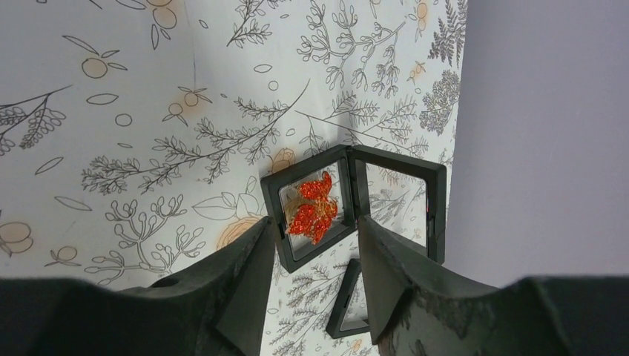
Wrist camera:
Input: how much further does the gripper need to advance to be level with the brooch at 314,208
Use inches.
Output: 1.4 inches from the fingertips.
